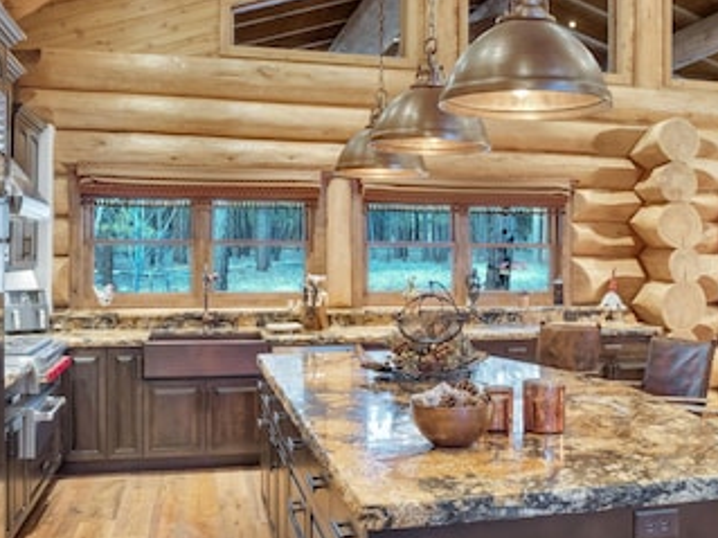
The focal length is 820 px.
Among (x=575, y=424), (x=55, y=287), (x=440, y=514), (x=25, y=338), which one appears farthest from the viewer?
(x=55, y=287)

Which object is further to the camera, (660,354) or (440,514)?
(660,354)

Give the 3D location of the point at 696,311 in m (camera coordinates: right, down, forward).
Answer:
(2.75, 0.35, 6.44)

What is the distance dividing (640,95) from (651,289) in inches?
66.7

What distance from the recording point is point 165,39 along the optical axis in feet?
20.1

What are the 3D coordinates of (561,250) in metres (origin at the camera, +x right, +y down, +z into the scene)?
(1.74, -0.15, 6.87)

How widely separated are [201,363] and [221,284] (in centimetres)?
99

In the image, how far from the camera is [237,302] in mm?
6284

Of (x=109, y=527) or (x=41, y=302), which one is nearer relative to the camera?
(x=109, y=527)

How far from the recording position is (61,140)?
5891 millimetres

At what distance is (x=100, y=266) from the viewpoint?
611 centimetres

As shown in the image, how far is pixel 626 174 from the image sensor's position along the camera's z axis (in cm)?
690

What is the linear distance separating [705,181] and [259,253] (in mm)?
3740

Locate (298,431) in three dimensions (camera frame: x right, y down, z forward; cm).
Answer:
(-19, 53, 270)

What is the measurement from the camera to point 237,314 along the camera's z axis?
6074mm

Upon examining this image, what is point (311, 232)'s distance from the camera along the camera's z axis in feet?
21.0

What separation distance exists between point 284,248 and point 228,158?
0.80 metres

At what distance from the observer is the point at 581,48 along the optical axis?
241 cm

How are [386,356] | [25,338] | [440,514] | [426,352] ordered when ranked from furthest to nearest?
[25,338], [386,356], [426,352], [440,514]

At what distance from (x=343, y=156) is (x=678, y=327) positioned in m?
3.70

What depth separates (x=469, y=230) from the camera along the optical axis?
265 inches

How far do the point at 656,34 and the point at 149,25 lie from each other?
14.0 feet

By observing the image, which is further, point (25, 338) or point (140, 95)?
point (140, 95)
